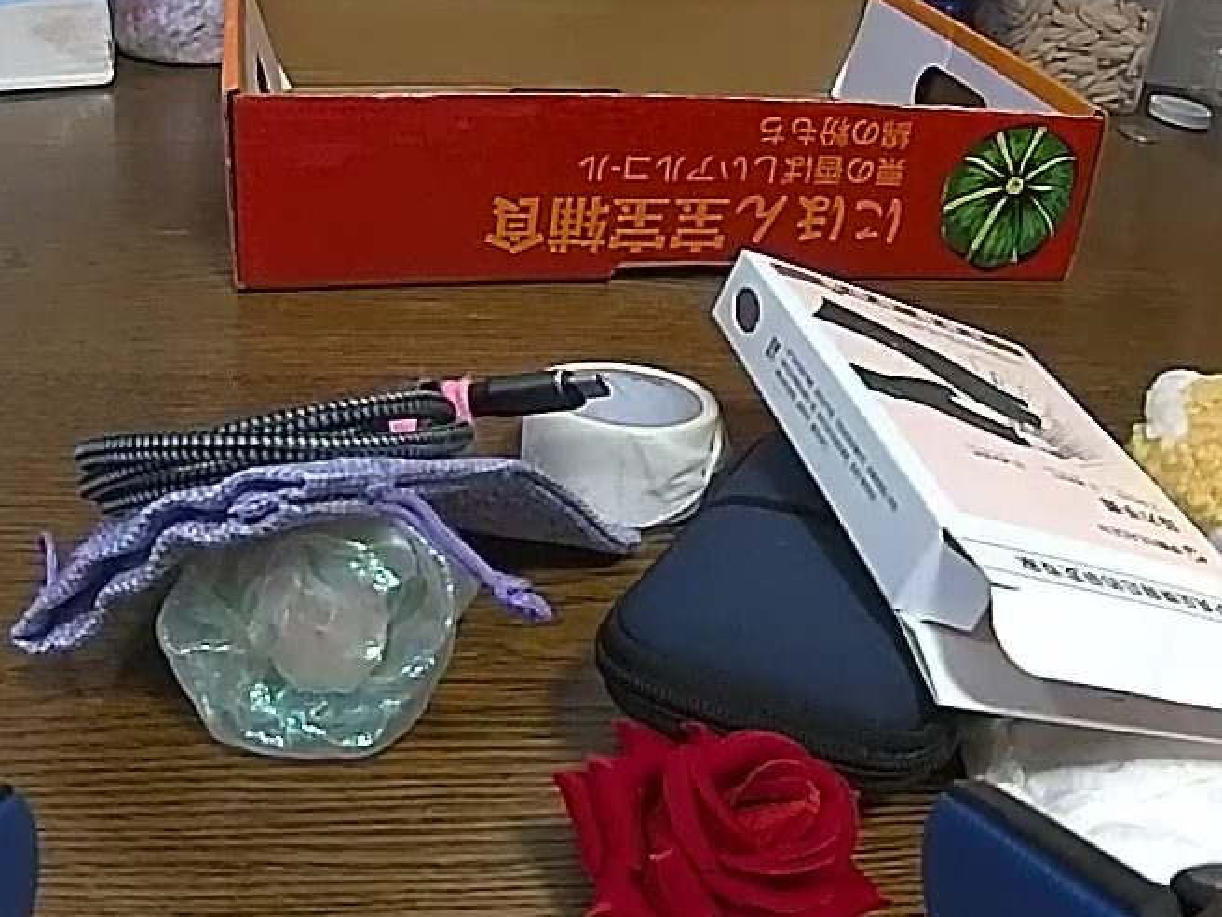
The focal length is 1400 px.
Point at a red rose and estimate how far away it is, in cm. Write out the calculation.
Position in the image: (721, 860)
Edges: (590, 892), (857, 829)
Size in pixels = √((857 − 590)² + (892 − 829)²) = 274 px
Actual size ≈ 4.6 cm
Distance from the camera = focal length × actual size / size in pixels = 1400 × 4.6 / 274 = 23.5 cm
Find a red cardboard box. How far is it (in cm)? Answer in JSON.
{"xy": [662, 198], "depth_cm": 47.2}
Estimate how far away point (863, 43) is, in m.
0.67
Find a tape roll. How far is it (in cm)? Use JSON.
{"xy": [619, 431], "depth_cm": 33.7}
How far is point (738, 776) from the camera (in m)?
0.23
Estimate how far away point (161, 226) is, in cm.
52.4
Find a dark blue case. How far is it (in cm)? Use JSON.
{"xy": [764, 655], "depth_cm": 25.1}
